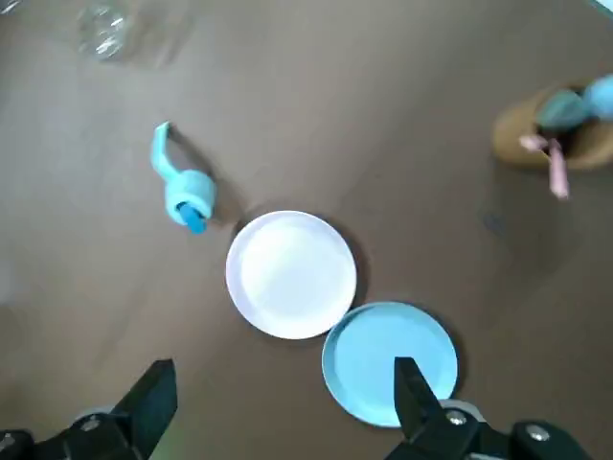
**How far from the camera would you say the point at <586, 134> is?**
about 37 cm

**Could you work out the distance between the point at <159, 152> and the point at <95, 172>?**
about 15 cm

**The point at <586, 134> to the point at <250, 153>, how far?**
about 39 cm

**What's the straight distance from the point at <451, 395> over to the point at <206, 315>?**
about 38 cm

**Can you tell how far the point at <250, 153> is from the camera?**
about 52 cm

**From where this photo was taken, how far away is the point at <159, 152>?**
about 49 cm

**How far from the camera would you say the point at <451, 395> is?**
about 52 cm

